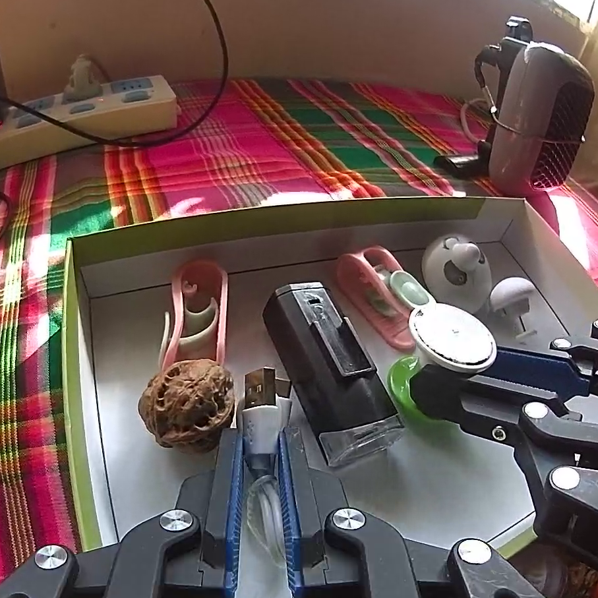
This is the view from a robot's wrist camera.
Prompt: Suppose the picture is mirrored left-to-right. Is the pink clip near <358, 277> then to the right or left of the power strip near <127, 107>?
Response: left

Prompt: Does the walnut near <186, 405> fall short of being as close to the camera as the power strip near <127, 107>?
Response: no

Prompt: If the screen darkens row by row starting at the bottom, which of the walnut near <186, 405> or the pink clip near <358, 277> goes dark first?
Response: the walnut

Prompt: Suppose you tipped the photo onto its side so its top edge faced right. Which of the pink clip near <358, 277> or the power strip near <127, 107> would sit nearer the right edge?
Response: the power strip

Prompt: If the arm picks up the pink clip near <358, 277> and sets it down on the walnut near <186, 405>, is its sideways motion in the image rightward?
Response: no

Prompt: If this photo were flipped upside down, would the walnut near <186, 405> appear below the power strip near <127, 107>?
Response: no

